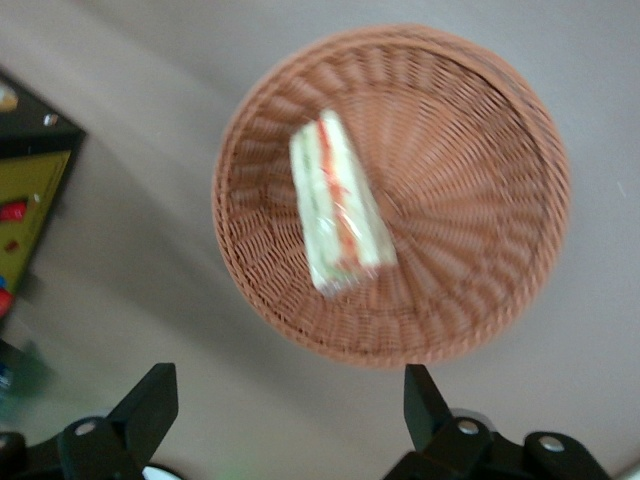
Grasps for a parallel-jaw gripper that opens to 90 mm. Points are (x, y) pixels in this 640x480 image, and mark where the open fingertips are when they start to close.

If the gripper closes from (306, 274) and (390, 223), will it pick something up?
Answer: Yes

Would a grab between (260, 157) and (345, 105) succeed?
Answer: No

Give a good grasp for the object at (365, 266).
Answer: [[290, 259], [392, 211]]

